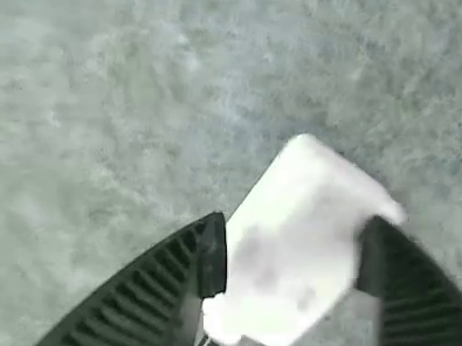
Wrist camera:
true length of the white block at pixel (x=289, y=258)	65 millimetres
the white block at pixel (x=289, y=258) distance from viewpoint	139 millimetres
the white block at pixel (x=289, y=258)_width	37 millimetres
